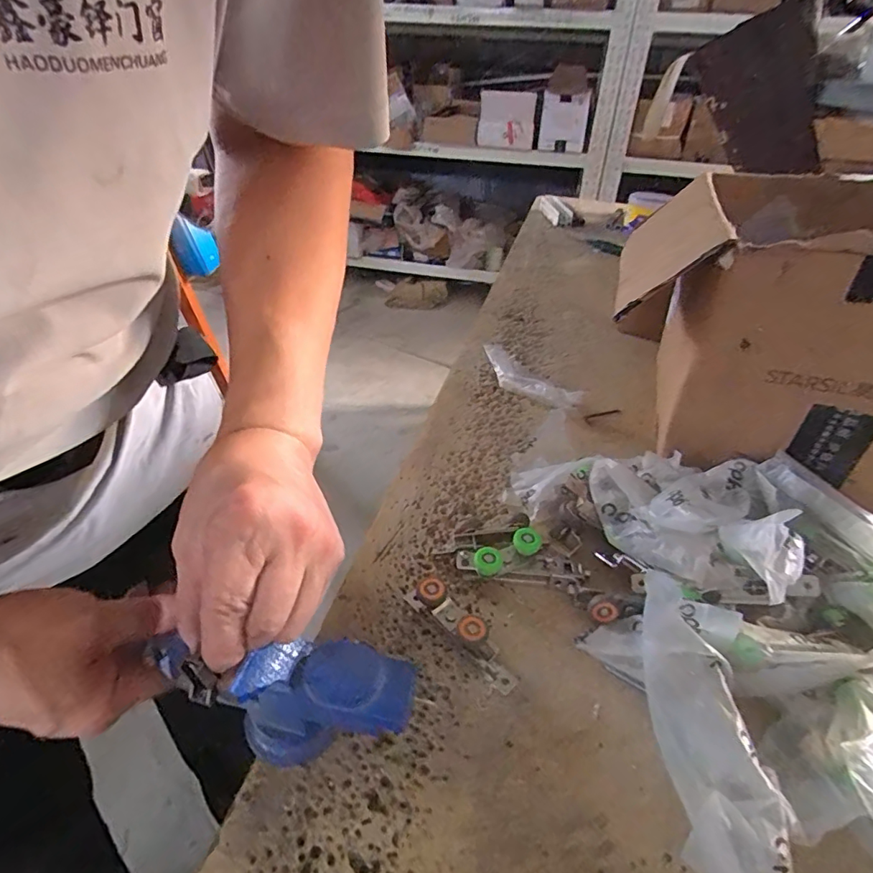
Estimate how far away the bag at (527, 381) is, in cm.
65.7
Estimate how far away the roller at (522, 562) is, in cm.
41.3
